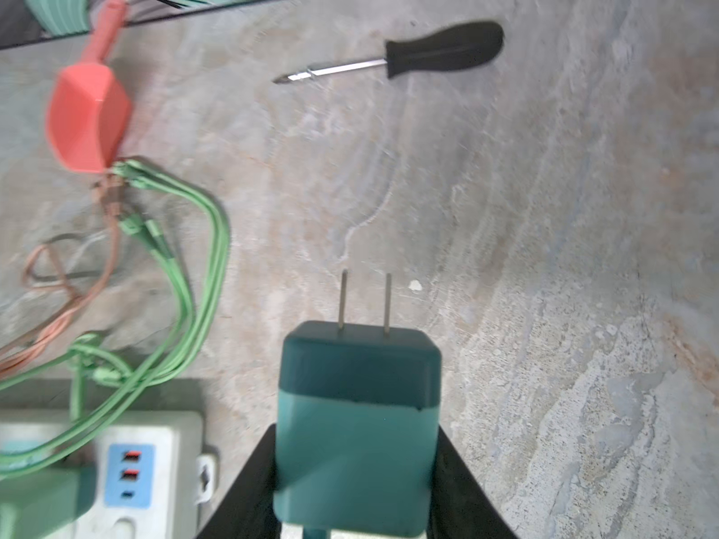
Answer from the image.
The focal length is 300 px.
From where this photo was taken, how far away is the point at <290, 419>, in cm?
7.4 centimetres, roughly.
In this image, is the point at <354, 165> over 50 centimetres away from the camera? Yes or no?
No
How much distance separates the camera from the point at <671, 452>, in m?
I'd say 0.180 metres.
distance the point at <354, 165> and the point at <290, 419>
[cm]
Around 19.6 centimetres.
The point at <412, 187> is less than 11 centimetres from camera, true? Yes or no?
No
